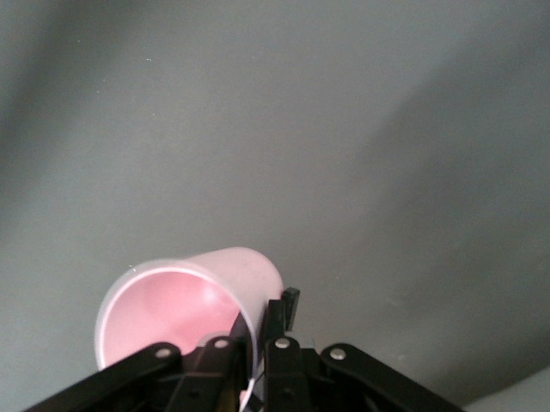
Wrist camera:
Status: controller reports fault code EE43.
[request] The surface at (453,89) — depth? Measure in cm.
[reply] 48.8 cm
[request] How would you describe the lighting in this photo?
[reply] The lighting is soft and rather dim, with blurry shadows across the background.
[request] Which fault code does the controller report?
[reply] The controller reports fault code EE43.
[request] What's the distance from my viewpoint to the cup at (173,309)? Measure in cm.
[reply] 18.5 cm
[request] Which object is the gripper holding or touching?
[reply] A pink cup
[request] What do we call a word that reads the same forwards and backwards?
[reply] A palindrome
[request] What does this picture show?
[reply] A black robotic gripper is at a pink cup lying on its side on a plain grey surface.
